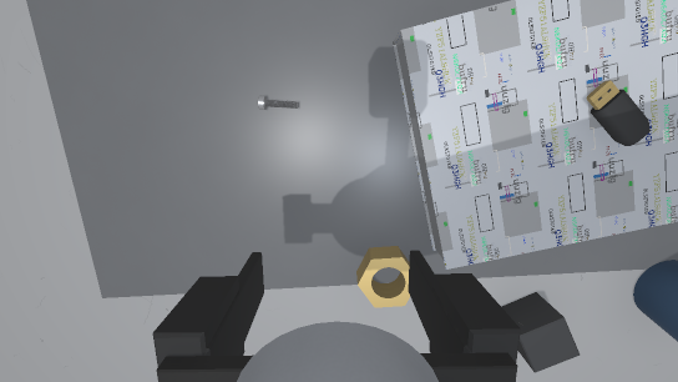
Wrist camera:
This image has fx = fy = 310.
Which is further off, the book at (541, 126) or the nut at (384, 291)? Answer in a sentence. The nut is more distant.
I'd like the distance from the camera to the cube at (541, 332). Tell me briefly. Close to 218 mm.
Taking 500 mm as the threshold, is pixel (196, 191) beyond it from the camera? (Y/N) N
How long would a straight line from pixel (477, 50) to pixel (328, 48) be? Tell me briefly. Somewhere around 94 mm.
